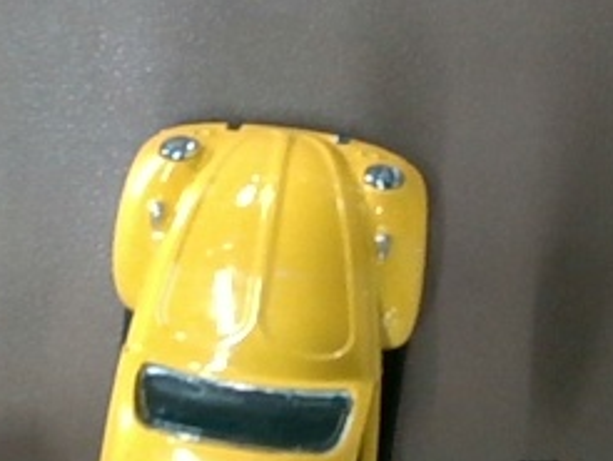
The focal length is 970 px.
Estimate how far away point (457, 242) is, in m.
0.157
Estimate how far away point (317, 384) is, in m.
0.129
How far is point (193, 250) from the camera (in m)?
0.133
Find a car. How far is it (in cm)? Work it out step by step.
Position in the image: (267, 240)
Edges: (110, 406), (383, 435)
Apparent span = √((383 − 110)² + (435 − 406)²) = 275 px
Actual span ≈ 3.8 cm
Distance = focal length × actual span ÷ apparent span = 970 × 3.8 ÷ 275 = 13.4 cm
